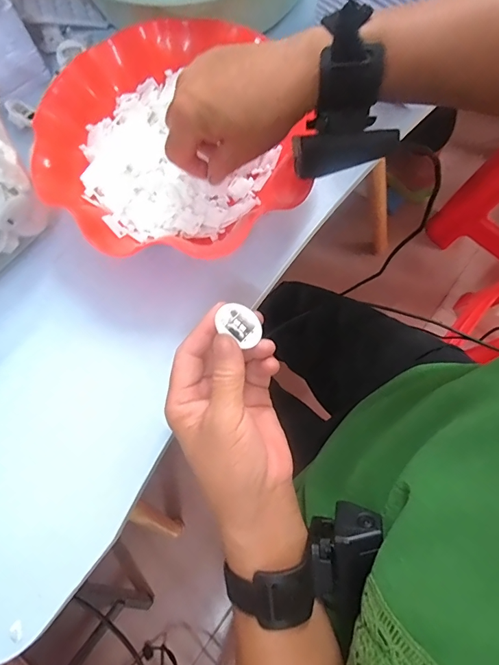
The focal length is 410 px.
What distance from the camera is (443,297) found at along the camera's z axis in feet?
3.504

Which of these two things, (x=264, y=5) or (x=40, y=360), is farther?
(x=264, y=5)

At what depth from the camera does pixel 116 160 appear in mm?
355

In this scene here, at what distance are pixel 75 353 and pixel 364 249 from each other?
0.954 m

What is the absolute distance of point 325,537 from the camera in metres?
0.261

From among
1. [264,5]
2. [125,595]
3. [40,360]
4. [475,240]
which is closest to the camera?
[40,360]

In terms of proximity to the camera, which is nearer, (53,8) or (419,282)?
(53,8)

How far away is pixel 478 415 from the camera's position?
0.268 meters

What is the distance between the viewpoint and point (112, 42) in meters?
0.351

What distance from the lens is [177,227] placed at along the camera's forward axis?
0.350 m

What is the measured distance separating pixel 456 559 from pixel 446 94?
269 millimetres

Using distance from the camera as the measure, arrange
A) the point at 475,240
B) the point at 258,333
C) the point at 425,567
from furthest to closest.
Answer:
the point at 475,240
the point at 258,333
the point at 425,567

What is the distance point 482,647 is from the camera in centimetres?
16.4

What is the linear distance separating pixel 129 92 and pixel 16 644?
17.32 inches

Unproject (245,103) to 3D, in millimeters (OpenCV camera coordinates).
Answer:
(-3, -142, 254)

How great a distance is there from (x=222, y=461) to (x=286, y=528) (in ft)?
0.199

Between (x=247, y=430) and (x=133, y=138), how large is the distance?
275mm

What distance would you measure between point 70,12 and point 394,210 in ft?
3.117

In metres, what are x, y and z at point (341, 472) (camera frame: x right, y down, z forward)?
(0.080, 0.122, 0.358)

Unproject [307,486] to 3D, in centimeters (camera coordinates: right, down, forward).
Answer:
(5.3, 14.1, 37.5)

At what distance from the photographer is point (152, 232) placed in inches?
13.46

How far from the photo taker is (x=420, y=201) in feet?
3.685

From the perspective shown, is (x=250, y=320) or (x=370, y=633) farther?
(x=250, y=320)
